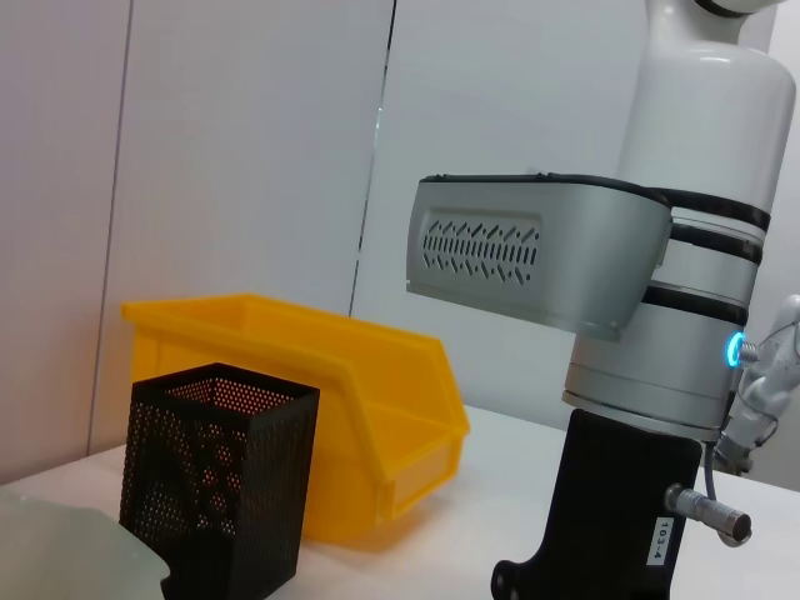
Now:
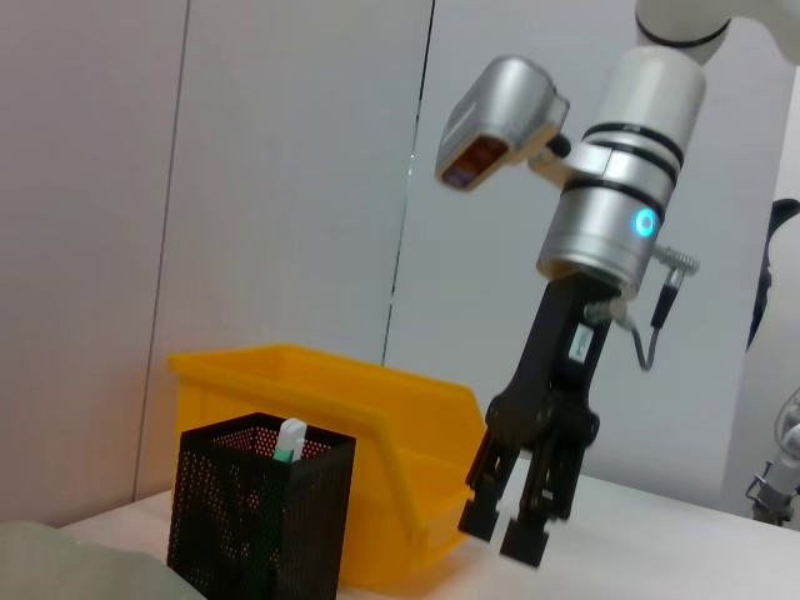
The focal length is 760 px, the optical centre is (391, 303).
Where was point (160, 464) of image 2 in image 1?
[115, 417]
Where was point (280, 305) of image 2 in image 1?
[242, 253]
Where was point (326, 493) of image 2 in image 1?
[288, 446]
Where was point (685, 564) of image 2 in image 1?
hidden
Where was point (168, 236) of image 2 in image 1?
[120, 177]
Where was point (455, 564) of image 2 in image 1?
[421, 517]
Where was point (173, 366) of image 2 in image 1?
[126, 315]
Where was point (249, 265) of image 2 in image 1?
[208, 210]
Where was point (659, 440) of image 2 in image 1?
hidden
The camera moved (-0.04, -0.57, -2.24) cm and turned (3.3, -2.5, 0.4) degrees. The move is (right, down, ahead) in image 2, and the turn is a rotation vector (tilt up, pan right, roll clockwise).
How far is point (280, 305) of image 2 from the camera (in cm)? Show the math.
In image 1: (242, 253)
Lens distortion: small
With the camera's turn undone = (242, 253) rotated by (-3.3, 2.5, -0.4) degrees = (276, 298)
Parallax in y = 298 - 305 = -7 px, too small to triangulate
Estimated depth: about 74.1 cm
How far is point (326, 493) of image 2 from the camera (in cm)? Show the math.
In image 1: (288, 446)
Lens distortion: small
With the camera's turn undone = (288, 446) rotated by (-3.3, 2.5, -0.4) degrees = (322, 492)
Parallax in x = 322 - 326 = -4 px, too small to triangulate
Estimated depth: about 42.2 cm
